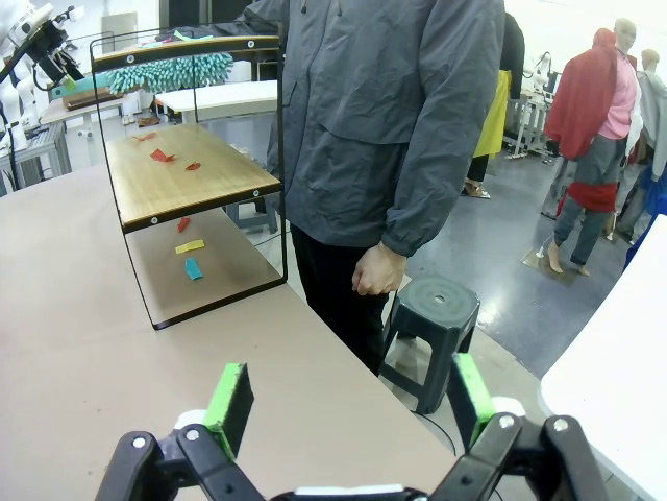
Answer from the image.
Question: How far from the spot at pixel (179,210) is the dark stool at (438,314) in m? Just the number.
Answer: 0.979

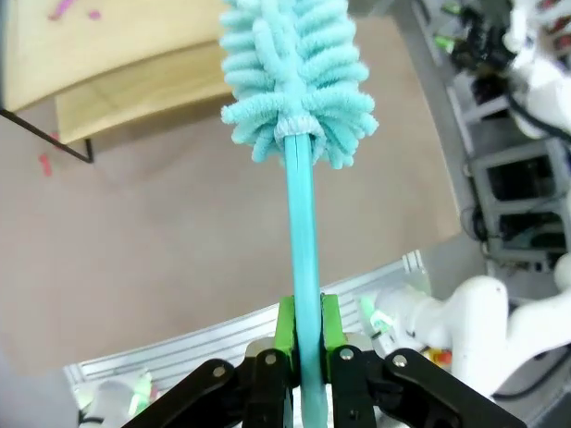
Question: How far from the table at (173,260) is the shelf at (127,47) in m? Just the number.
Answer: 0.435

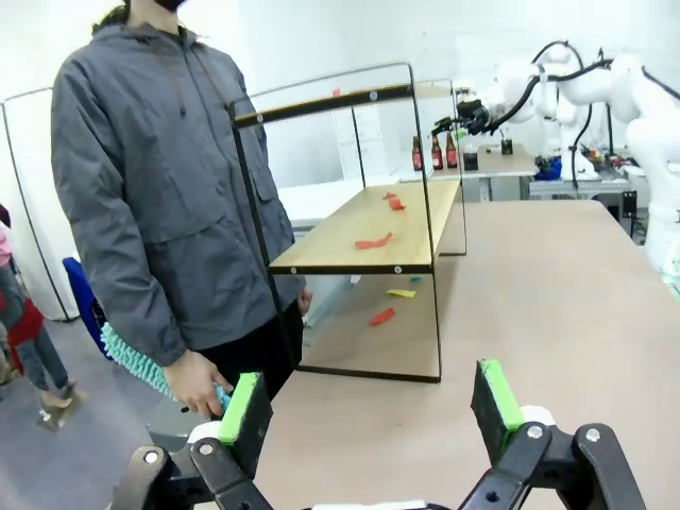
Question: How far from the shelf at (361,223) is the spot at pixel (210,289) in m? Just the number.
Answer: 0.287

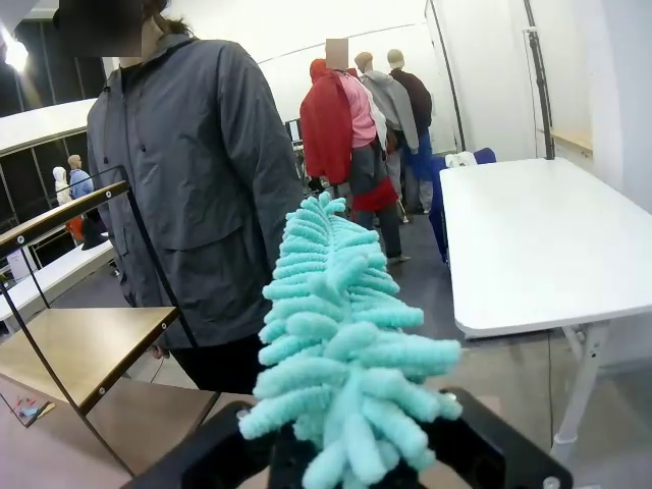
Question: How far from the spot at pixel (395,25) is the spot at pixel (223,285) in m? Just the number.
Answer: 4.969

